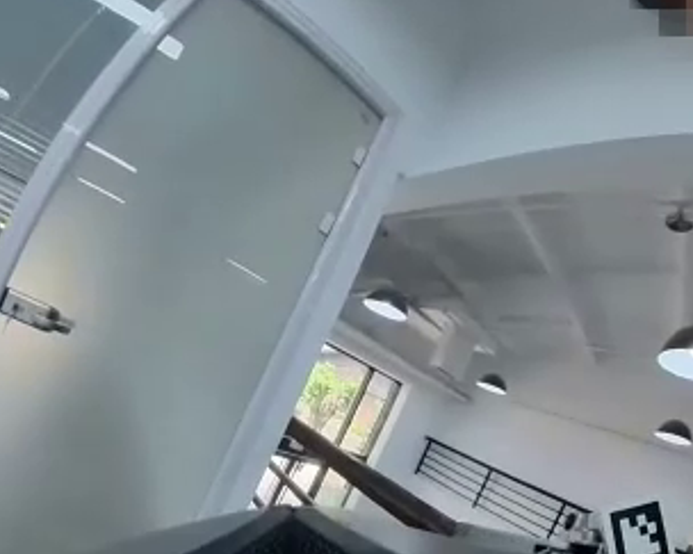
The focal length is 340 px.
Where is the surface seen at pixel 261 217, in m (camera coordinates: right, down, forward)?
(-0.286, -0.207, 1.152)

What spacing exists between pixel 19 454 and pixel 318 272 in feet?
3.864

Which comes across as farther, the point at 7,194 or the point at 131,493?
the point at 131,493

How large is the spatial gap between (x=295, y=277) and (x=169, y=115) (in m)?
0.681

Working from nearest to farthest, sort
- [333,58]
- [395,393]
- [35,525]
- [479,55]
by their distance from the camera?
[35,525]
[333,58]
[479,55]
[395,393]

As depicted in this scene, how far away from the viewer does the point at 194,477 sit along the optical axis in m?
0.986

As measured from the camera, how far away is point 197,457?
0.996m

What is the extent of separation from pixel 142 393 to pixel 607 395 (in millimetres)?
6706

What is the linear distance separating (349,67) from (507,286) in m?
4.000

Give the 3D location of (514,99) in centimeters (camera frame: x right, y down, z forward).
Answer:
(69.7, -74.4, 134.7)

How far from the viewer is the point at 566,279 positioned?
3.882 metres

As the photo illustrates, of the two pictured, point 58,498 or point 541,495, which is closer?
point 58,498

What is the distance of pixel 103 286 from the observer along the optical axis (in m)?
0.839

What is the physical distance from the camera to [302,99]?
124.8 centimetres

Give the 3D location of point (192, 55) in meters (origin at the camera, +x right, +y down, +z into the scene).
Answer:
(-0.469, -0.745, 0.988)

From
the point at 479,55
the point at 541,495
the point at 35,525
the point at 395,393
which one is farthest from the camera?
the point at 395,393

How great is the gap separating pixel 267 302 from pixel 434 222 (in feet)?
10.699

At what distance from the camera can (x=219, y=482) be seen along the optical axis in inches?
40.31

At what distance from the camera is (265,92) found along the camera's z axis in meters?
1.153

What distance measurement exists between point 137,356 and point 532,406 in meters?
6.670

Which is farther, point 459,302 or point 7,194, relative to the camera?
point 459,302

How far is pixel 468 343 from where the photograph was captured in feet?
14.393

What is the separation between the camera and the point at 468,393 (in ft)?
22.277
